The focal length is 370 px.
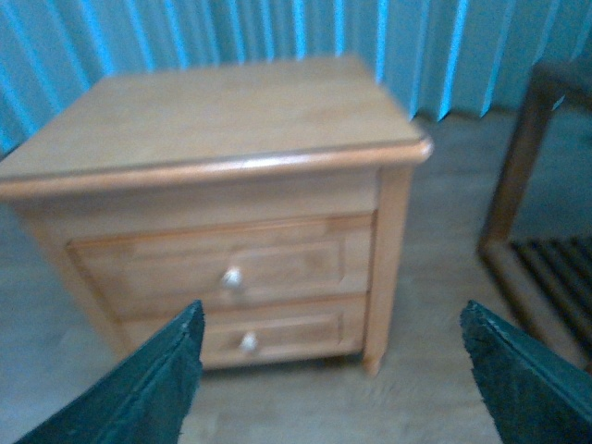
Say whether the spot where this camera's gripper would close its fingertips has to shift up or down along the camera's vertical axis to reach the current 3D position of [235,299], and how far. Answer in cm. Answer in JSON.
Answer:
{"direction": "down", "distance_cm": 8.1}

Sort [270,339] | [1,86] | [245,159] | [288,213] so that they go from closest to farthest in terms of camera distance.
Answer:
1. [245,159]
2. [288,213]
3. [270,339]
4. [1,86]

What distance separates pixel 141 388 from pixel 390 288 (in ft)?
1.615

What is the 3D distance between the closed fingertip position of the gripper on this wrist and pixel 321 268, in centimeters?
39.8

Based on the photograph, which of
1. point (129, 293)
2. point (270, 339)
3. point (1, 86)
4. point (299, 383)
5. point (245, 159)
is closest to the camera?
point (245, 159)

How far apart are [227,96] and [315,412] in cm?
56.0

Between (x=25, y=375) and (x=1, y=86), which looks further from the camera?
(x=1, y=86)

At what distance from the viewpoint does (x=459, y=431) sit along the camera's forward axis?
61.7 centimetres

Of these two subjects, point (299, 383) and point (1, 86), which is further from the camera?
point (1, 86)

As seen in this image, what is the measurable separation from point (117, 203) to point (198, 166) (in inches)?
4.15

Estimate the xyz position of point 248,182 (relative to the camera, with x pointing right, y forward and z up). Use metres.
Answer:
(-0.053, 0.405, 0.048)

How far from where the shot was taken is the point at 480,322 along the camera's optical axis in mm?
88

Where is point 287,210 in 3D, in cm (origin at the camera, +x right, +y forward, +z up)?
(-1.1, 43.4, 1.9)

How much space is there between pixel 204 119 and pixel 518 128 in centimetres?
60.4

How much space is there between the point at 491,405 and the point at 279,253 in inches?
15.55

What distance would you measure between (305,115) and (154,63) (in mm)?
1154

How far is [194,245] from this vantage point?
456 mm

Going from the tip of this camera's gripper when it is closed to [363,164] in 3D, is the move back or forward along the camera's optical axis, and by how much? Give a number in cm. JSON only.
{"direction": "forward", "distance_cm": 29.0}

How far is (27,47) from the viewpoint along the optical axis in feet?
4.150

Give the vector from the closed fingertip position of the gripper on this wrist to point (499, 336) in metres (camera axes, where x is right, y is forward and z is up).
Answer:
(0.037, -0.020, -0.002)

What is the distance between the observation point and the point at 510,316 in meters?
0.789

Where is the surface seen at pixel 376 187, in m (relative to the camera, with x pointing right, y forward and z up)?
(0.091, 0.421, 0.045)

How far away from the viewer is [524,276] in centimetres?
79.3

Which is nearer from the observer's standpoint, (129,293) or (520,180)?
(129,293)

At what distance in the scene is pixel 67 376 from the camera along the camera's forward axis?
75.1 cm

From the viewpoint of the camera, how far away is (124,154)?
41.1cm

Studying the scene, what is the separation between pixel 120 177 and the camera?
1.252 ft
